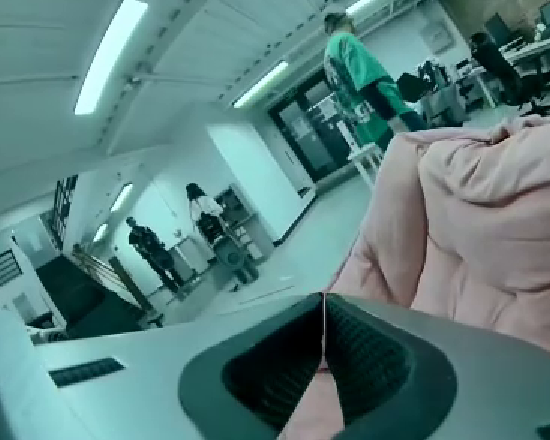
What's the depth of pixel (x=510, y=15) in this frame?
1.20 m
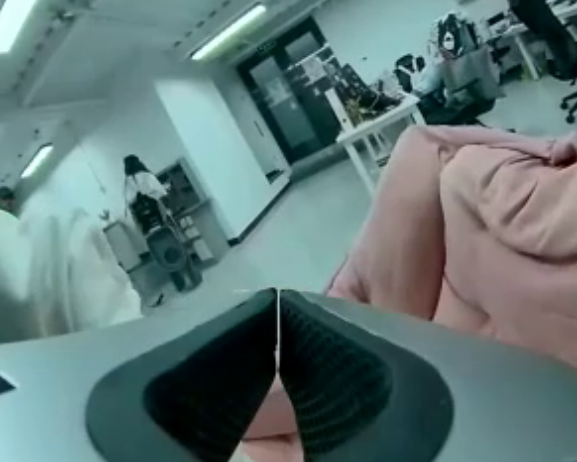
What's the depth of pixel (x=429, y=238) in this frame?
0.44 m
